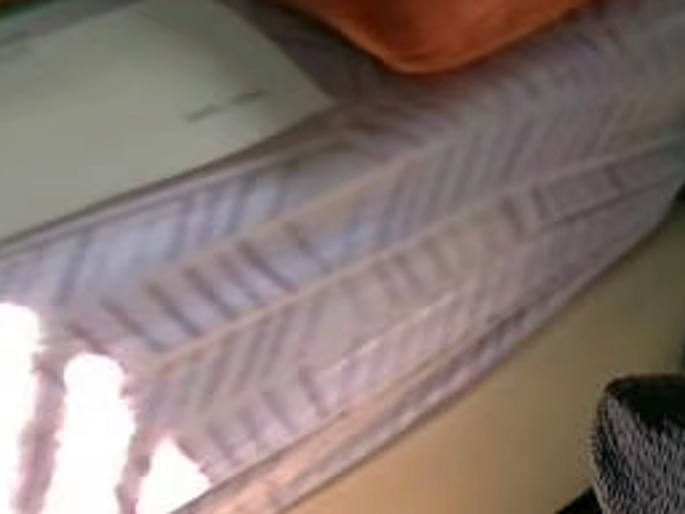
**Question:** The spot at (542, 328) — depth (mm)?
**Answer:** 624 millimetres

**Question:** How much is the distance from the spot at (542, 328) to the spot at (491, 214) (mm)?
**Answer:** 109 millimetres

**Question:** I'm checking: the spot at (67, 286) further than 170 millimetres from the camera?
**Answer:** Yes

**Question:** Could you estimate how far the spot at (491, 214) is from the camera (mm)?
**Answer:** 542 millimetres

